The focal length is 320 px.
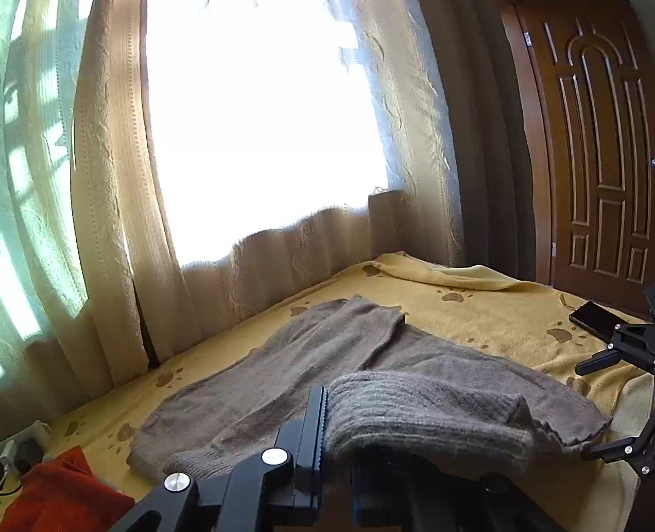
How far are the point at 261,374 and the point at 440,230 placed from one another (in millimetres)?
580

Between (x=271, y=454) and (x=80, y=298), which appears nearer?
(x=271, y=454)

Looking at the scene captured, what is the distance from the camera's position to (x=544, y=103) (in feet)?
4.264

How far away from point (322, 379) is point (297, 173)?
0.431m

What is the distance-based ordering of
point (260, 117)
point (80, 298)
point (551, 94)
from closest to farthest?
point (80, 298)
point (260, 117)
point (551, 94)

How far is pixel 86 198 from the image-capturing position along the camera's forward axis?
1.222 ft

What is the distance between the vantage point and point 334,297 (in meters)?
0.647

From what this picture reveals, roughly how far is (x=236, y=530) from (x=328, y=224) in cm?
69.0

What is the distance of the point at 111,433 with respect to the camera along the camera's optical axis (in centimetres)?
36.2

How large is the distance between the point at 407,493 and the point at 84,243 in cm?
53.4

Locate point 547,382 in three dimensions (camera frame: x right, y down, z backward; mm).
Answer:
(251, 123, -278)

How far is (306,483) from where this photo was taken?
64 mm

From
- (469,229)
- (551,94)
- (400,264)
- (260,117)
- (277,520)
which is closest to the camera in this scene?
(277,520)

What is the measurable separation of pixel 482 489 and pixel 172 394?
507mm

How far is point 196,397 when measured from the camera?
402mm

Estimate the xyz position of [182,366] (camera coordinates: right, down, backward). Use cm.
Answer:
(-26.5, 17.4, -51.0)

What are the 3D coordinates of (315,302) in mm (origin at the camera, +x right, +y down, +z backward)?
(-24, 75, -644)

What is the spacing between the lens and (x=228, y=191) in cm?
56.4

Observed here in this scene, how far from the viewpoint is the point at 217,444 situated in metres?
0.291

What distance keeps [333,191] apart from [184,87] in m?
0.395

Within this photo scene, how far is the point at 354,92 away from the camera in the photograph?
0.685 m

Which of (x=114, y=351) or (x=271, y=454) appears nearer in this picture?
(x=271, y=454)

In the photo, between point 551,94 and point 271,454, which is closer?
point 271,454
